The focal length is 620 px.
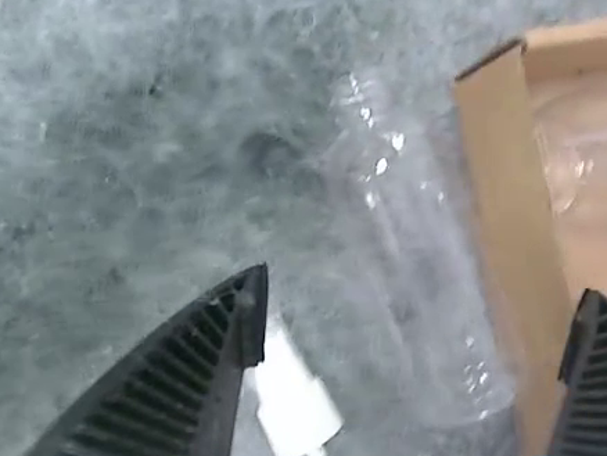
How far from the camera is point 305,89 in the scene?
21.7 centimetres

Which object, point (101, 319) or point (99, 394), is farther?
point (101, 319)

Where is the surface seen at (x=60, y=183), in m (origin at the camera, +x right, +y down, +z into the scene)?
(-0.078, -0.014, 0.205)

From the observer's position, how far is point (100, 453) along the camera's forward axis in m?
0.09

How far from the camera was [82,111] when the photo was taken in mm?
206

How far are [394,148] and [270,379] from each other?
0.295ft

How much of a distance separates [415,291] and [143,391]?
0.14 metres

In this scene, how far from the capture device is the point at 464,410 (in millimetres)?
222

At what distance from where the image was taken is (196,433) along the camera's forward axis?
95mm

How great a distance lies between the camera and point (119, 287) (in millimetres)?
207

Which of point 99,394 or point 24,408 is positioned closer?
point 99,394

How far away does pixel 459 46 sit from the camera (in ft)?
0.74

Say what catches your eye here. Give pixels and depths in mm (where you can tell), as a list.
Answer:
- grey desk (88, 106): 207 mm
- clear bottle (412, 258)
- cardboard box (502, 190): 205 mm

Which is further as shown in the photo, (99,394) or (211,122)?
(211,122)

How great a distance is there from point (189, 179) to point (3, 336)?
0.07 m

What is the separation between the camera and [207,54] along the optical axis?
0.696 feet

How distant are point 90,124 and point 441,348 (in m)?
0.14

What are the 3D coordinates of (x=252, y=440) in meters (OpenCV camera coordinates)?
(-0.016, 0.069, 0.211)
